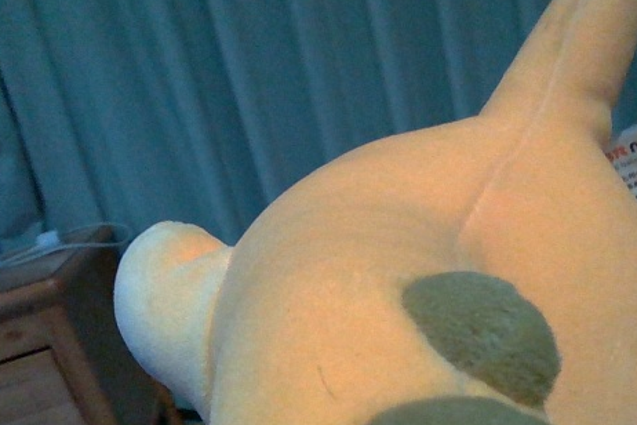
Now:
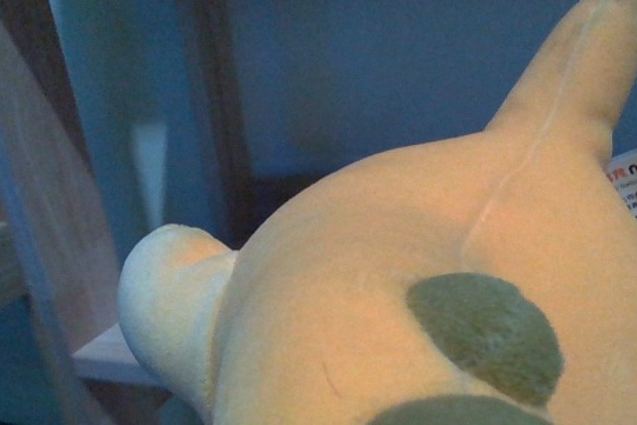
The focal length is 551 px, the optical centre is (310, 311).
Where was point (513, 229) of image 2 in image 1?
moved
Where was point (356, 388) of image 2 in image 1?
moved
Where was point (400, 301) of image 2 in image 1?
moved
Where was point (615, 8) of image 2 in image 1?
moved
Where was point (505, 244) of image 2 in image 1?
moved
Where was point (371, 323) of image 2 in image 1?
moved
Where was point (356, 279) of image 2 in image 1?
moved
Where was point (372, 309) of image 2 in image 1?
moved
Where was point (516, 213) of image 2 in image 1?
moved
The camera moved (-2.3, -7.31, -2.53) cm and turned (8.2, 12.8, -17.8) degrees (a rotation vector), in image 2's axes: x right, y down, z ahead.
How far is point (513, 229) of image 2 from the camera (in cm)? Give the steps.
Same point in image 1: it moved, so can't triangulate
Depth by eye ≈ 11.1 cm
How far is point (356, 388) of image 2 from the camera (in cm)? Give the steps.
Same point in image 1: it moved, so can't triangulate
Depth by eye ≈ 6.4 cm
